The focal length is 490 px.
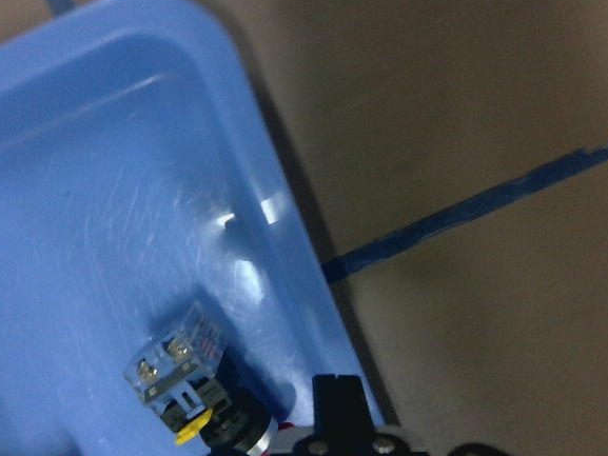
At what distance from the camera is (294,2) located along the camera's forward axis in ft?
0.62

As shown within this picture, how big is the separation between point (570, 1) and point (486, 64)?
0.130 feet

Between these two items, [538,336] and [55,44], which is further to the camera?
[538,336]

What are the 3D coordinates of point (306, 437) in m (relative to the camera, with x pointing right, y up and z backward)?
(0.000, -0.051, -0.118)

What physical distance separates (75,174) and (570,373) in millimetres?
238

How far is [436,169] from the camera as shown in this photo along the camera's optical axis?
20.5 cm

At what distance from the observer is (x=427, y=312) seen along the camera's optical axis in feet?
0.72

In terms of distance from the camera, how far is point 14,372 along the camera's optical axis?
0.713 ft

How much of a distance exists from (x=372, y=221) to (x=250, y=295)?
0.06 m

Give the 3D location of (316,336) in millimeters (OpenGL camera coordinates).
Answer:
(5, -46, -207)

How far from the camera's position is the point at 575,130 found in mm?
203

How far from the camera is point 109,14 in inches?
6.63

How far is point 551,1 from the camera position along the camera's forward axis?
0.19 meters

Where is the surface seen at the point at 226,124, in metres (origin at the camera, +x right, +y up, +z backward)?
(-0.031, 0.041, -0.192)

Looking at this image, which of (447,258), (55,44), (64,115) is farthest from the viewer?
(447,258)

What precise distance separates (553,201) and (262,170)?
12.5 centimetres

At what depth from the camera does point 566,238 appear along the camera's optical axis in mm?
213

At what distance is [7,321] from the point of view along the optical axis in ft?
0.70

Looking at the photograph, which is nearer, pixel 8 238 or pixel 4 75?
pixel 4 75

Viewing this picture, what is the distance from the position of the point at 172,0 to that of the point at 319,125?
0.233 feet

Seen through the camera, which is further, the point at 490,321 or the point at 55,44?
the point at 490,321

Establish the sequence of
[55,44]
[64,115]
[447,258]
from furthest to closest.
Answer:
[447,258] > [64,115] > [55,44]
